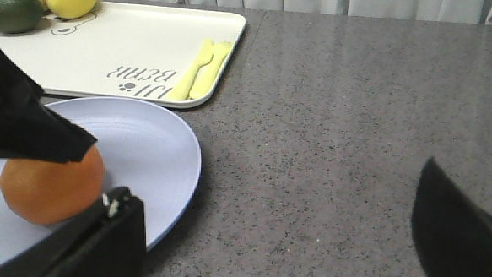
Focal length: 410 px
If the end effector travels 36 cm straight along where it's pointed, does it stop short of the orange near column 45, row 192? (Y/N) N
If the end effector travels 10 cm straight along where it's pointed, does it stop short of the plate near column 148, row 147? (Y/N) Y
Looking at the image, is the plate near column 148, row 147 situated on the gripper's left or right? left
Align with the orange near column 45, row 192: left or right? left
